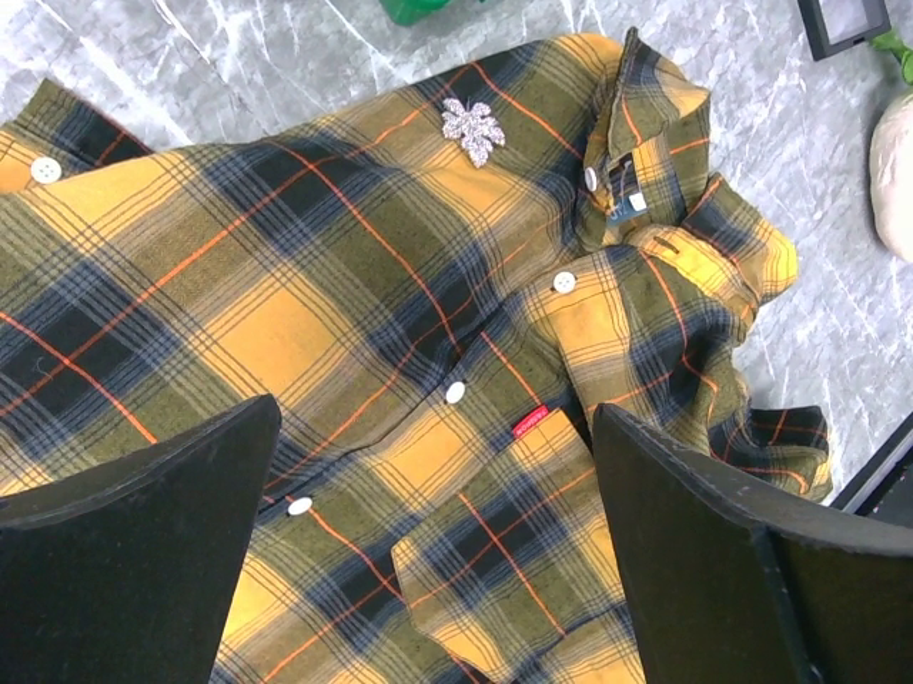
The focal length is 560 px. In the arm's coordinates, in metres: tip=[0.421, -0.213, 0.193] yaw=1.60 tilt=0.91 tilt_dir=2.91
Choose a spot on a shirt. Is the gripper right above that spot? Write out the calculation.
Shirt: at (357, 328)
Where the gripper would land: (365, 379)
Error right in the picture ≈ -0.004 m
Error up in the picture ≈ 0.024 m
Picture right, in the arm's axes = (cos(yaw), sin(yaw)) = (cos(1.60), sin(1.60)) = (-0.029, 1.000)
Picture up, in the arm's axes = (-sin(yaw), cos(yaw)) = (-1.000, -0.029)
Move = error right * picture right + error up * picture up = -0.004 * (-0.029, 1.000) + 0.024 * (-1.000, -0.029) = (-0.024, -0.005) m
Target = tip + move = (0.421, -0.213) + (-0.024, -0.005) = (0.397, -0.218) m
Distance to move = sqrt((-0.024)^2 + (-0.005)^2) = 0.025 m
Lined up (within 0.02 m)? 0.025 >= 0.02, so no
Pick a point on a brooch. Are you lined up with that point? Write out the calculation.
Brooch: at (472, 131)
Where the gripper would land: (365, 379)
Error right in the picture ≈ 0.064 m
Error up in the picture ≈ 0.136 m
Picture right, in the arm's axes = (cos(yaw), sin(yaw)) = (cos(1.60), sin(1.60)) = (-0.029, 1.000)
Picture up, in the arm's axes = (-sin(yaw), cos(yaw)) = (-1.000, -0.029)
Move = error right * picture right + error up * picture up = 0.064 * (-0.029, 1.000) + 0.136 * (-1.000, -0.029) = (-0.138, 0.060) m
Target = tip + move = (0.421, -0.213) + (-0.138, 0.060) = (0.283, -0.153) m
Distance to move = sqrt((-0.138)^2 + 0.060^2) = 0.150 m
Lined up (within 0.02 m)? 0.150 >= 0.02, so no
